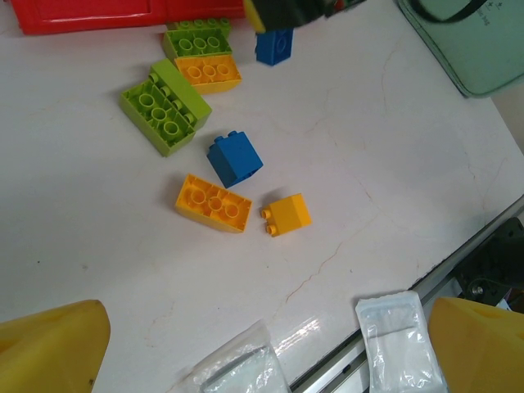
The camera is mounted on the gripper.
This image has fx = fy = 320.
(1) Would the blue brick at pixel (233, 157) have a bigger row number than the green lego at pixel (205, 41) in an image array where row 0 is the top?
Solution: Yes.
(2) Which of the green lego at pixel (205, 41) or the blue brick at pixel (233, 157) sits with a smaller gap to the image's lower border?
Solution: The blue brick.
